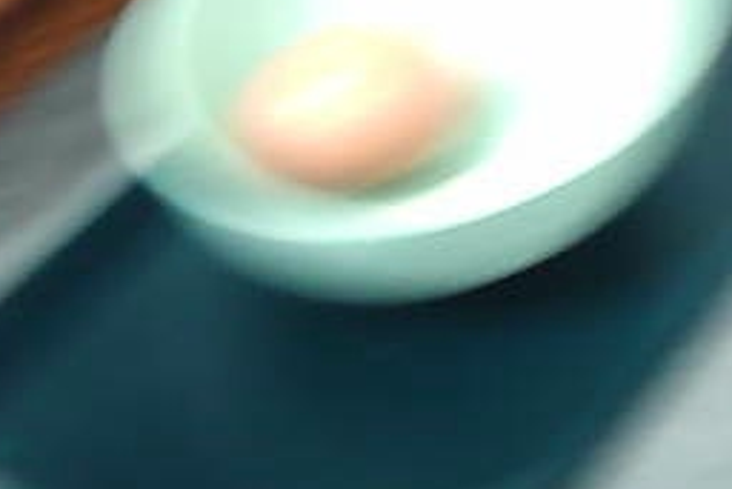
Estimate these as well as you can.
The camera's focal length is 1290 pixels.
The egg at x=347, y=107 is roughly 4.9 cm across.
